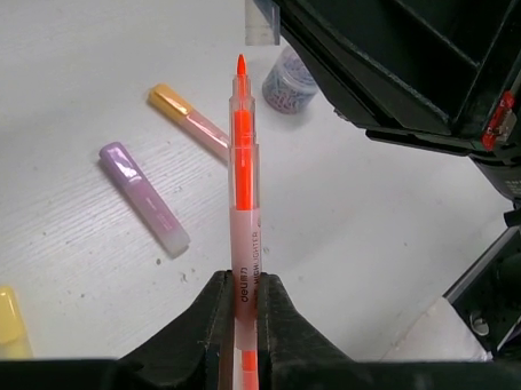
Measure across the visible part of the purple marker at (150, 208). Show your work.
Real size ~ 12.2 cm
Endpoints: (105, 145), (182, 252)
Size in pixels = sqrt((182 - 105)**2 + (252 - 145)**2) = 132 px
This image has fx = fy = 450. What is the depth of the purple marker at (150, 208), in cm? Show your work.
Distance = focal length * real size / size in pixels = 450 * 12.2 / 132 = 41.6 cm
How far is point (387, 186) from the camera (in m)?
0.546
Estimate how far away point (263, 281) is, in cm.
13.3
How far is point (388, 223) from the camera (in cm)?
52.7
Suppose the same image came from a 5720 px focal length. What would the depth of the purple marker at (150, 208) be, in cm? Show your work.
Distance = focal length * real size / size in pixels = 5720 * 12.2 / 132 = 528.7 cm
